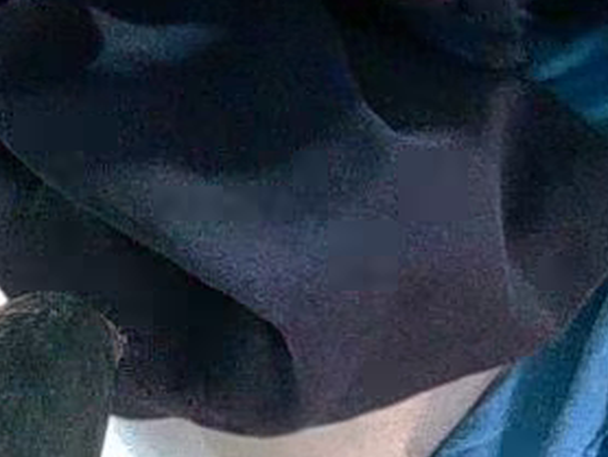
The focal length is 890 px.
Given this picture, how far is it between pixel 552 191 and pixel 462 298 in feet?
0.114

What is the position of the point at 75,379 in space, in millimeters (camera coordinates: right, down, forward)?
(-23, 15, 90)

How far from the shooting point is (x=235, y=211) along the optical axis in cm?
16.5

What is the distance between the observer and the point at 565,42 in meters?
0.224

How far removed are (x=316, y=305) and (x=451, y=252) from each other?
3.1 cm

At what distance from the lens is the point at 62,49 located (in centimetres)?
17.7

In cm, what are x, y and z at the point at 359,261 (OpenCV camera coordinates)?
(1.0, 0.6, 16.8)

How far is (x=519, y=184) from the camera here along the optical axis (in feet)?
0.638

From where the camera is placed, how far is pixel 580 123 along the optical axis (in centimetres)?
20.2

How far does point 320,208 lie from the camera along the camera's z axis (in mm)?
167

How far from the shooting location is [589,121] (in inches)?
8.87

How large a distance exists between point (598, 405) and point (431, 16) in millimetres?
183

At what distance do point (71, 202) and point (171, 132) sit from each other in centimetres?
2.4

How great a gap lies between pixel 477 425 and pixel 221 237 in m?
0.239

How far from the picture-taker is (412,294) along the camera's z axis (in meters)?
0.175

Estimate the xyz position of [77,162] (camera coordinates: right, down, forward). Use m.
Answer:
(-0.042, -0.012, 0.169)

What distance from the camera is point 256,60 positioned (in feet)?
0.580
